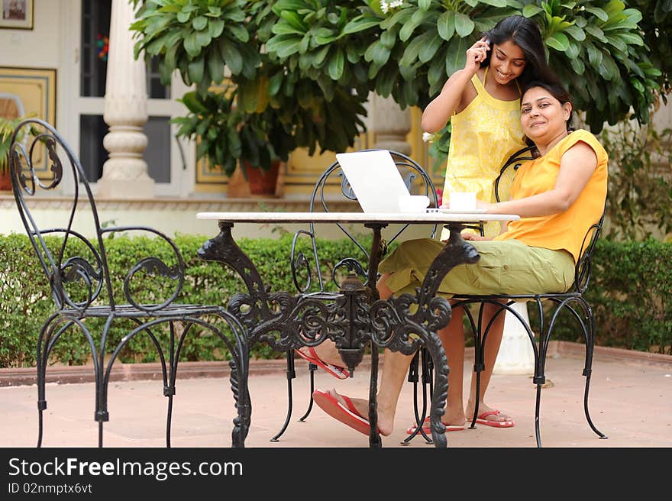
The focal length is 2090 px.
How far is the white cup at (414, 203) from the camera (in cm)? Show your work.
Edge pixels: (399, 204), (429, 204)
Physical size ≈ 9.6 cm
Size in the image = 429 − 399 = 30 px
Distance from the camera = focal length × physical size ÷ size in the image = 2090 × 9.6 ÷ 30 = 668.8 cm
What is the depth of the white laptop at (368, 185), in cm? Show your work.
Edge pixels: (360, 151), (391, 213)
Physical size ≈ 22.3 cm
Size in the image = √((391 − 360)² + (213 − 151)²) = 69 px
Distance from the camera = focal length × physical size ÷ size in the image = 2090 × 22.3 ÷ 69 = 675.5 cm
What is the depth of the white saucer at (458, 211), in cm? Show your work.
Edge pixels: (426, 210), (484, 210)
Physical size ≈ 18.4 cm
Size in the image = 484 − 426 = 58 px
Distance from the camera = focal length × physical size ÷ size in the image = 2090 × 18.4 ÷ 58 = 663.0 cm
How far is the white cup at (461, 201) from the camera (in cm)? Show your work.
Edge pixels: (449, 201), (476, 201)
Physical size ≈ 9.1 cm
Size in the image = 476 − 449 = 27 px
Distance from the camera = focal length × physical size ÷ size in the image = 2090 × 9.1 ÷ 27 = 704.4 cm
